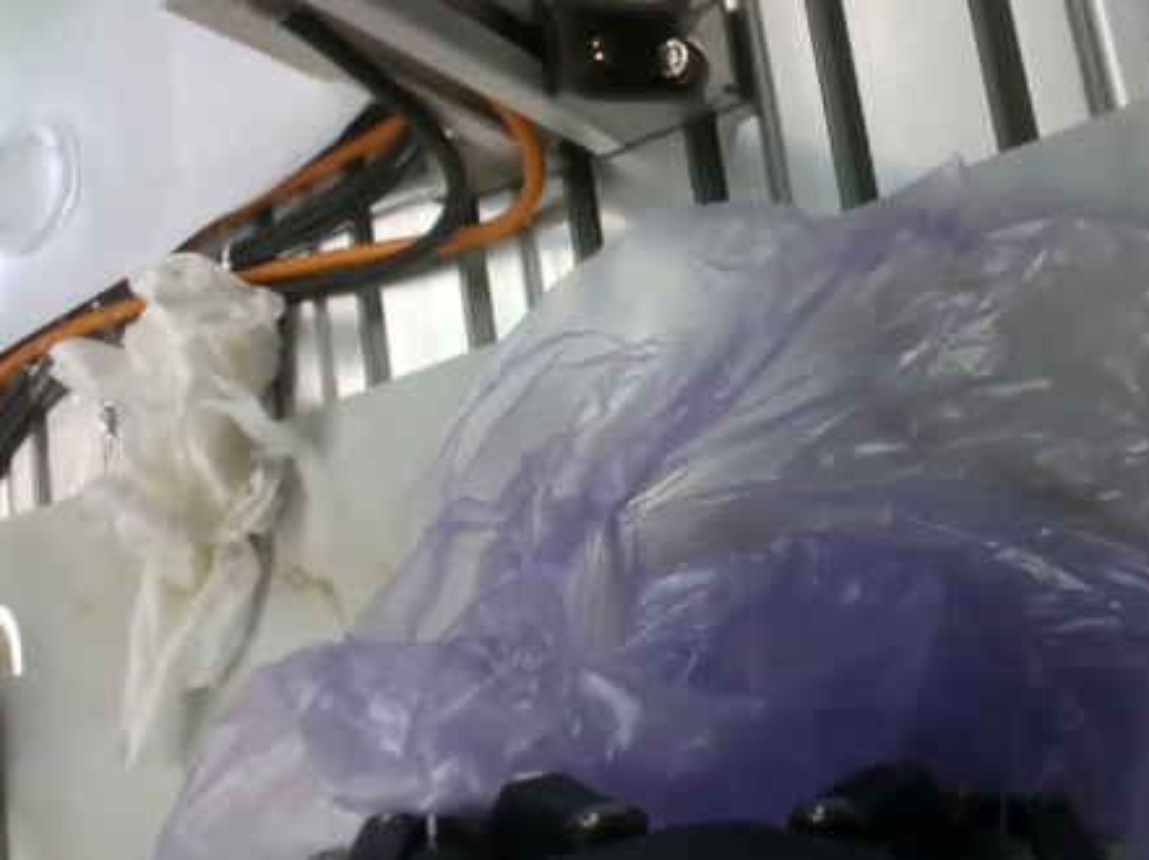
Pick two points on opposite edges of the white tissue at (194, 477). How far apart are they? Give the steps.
True size ≈ 12.7 cm
Endpoints: (155, 262), (229, 662)
Size in pixels = √((229 − 155)² + (662 − 262)²) = 407 px
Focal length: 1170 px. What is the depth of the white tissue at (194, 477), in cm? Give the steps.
Distance = focal length × true size / size in pixels = 1170 × 12.7 / 407 = 36.5 cm
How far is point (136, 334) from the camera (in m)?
0.37
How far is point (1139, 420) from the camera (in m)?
0.23
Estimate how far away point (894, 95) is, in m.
0.29
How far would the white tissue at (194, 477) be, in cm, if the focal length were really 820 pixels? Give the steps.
Distance = focal length × true size / size in pixels = 820 × 12.7 / 407 = 25.6 cm
